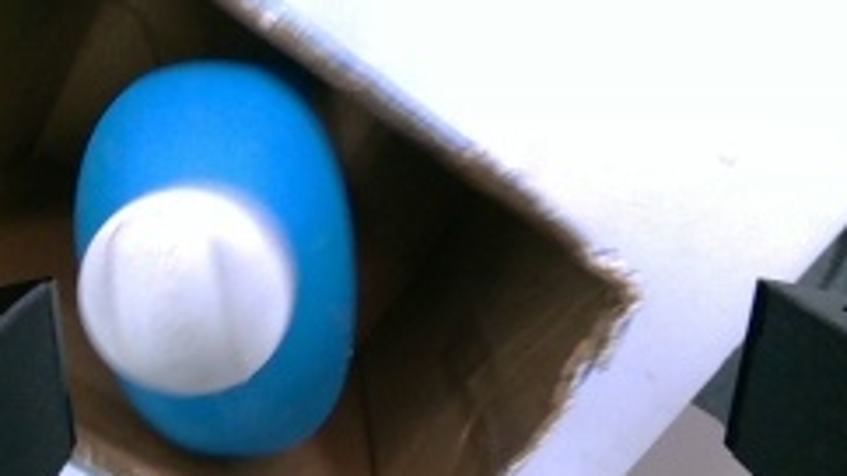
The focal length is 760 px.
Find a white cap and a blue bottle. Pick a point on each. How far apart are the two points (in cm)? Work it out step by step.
White cap: at (187, 267), depth ≈ 10.9 cm
Blue bottle: at (211, 201), depth ≈ 11.0 cm
Offset across the image ≈ 1.0 cm
Depth offset = 11.0 − 10.9 = 0.1 cm
Distance = √(offset across the image² + depth offset²) = √(1.0² + 0.1²) = 1.0 cm
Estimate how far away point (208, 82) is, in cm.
13.6
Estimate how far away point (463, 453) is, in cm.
18.4
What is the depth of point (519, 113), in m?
0.297
